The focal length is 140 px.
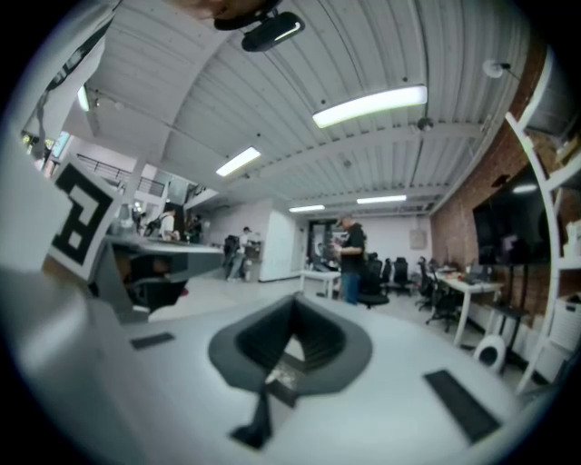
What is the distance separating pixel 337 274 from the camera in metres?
2.156

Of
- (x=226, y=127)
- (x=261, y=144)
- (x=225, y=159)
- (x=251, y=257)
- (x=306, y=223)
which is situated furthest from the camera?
(x=306, y=223)

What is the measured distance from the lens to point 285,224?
4.926m

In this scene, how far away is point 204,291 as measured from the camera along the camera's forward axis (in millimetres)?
2410

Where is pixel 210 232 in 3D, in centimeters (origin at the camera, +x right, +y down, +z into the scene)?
(-412.5, 16.0, 599.8)

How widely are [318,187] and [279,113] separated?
7.478ft

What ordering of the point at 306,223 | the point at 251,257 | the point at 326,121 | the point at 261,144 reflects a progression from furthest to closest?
the point at 306,223, the point at 251,257, the point at 261,144, the point at 326,121

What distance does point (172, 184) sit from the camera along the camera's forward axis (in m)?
6.030

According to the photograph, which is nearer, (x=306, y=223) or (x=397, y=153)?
(x=397, y=153)

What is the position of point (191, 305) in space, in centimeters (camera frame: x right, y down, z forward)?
(-163.4, 121.1, 166.8)

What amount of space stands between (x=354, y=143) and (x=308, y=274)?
85.38 inches

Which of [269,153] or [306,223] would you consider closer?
[269,153]

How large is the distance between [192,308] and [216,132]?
2.900 m

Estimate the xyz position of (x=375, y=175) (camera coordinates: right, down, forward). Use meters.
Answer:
(1.813, -1.197, 2.702)

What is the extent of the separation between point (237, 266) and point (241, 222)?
6.091 feet

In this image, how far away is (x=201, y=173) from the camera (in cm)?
319.1

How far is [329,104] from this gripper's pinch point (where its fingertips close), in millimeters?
2104

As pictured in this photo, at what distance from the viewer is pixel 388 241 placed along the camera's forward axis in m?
4.159

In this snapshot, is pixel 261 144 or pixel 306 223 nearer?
pixel 261 144

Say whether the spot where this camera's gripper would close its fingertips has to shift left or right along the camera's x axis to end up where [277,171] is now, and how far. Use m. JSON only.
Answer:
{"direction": "left", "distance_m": 0.352}

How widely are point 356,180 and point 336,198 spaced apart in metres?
0.922

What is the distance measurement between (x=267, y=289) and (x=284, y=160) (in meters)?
3.092

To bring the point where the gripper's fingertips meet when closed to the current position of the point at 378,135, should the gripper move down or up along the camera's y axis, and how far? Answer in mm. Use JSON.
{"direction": "up", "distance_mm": 1402}

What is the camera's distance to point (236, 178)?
136.26 inches

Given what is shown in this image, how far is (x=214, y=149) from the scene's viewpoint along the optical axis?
2.296 m

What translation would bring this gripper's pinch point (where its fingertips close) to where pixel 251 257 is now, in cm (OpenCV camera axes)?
(-136.6, 84.5, 398.3)

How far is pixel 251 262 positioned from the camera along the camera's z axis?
3.892 metres
